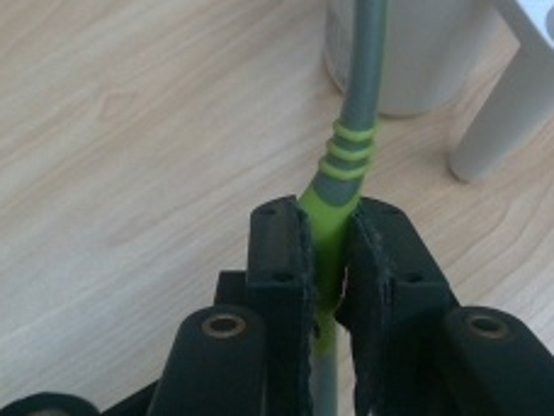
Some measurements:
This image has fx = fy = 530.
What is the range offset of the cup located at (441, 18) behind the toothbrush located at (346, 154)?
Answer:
Roughly 9.0 cm.
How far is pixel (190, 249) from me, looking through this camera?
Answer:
I'd say 22.9 cm.
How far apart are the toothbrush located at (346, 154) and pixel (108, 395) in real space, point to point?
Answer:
It's about 16.3 cm.
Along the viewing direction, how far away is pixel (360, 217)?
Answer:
The camera is 9.8 cm from pixel (360, 217).
